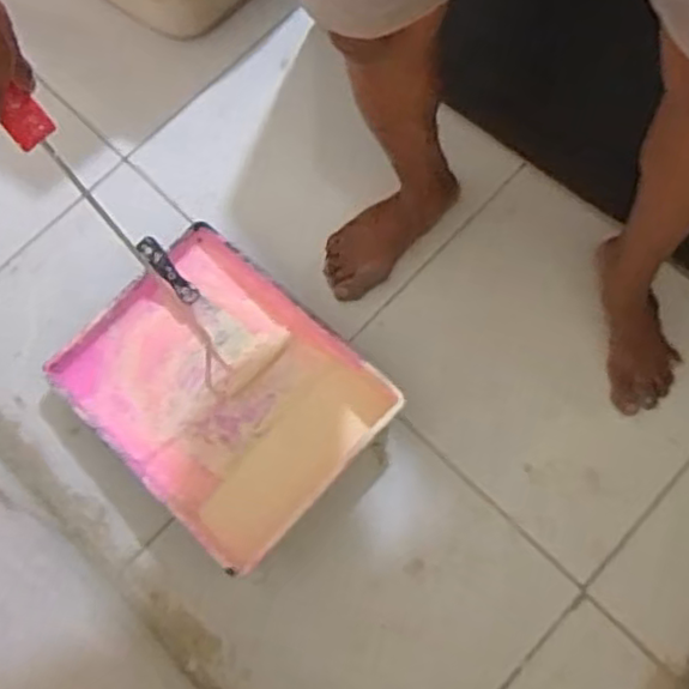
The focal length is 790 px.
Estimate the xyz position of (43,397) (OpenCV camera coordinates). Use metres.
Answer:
(-0.383, 0.066, 0.993)

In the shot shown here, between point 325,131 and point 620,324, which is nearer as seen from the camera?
point 620,324

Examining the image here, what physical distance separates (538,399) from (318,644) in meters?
0.401

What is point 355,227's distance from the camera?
102.3 cm

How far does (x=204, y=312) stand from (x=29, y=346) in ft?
0.768

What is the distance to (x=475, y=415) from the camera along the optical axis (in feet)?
3.341

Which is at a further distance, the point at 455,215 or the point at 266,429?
the point at 455,215

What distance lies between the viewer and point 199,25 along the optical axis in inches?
44.00

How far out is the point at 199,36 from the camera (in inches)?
44.84

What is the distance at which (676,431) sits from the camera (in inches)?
39.80

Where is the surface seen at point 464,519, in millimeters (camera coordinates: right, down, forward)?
(143, 210, 983)

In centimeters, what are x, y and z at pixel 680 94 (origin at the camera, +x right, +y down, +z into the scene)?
(26.0, -19.5, 62.2)

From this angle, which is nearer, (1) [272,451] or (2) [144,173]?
(1) [272,451]

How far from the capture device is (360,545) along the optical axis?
3.192 feet

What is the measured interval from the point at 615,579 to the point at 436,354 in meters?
0.339

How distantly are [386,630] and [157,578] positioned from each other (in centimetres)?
27.9

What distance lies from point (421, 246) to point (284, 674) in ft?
1.827

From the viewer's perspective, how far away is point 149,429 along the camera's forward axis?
0.979 metres

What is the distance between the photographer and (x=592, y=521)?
38.97 inches

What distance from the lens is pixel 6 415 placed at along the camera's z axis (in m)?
0.985

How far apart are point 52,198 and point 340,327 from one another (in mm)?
438
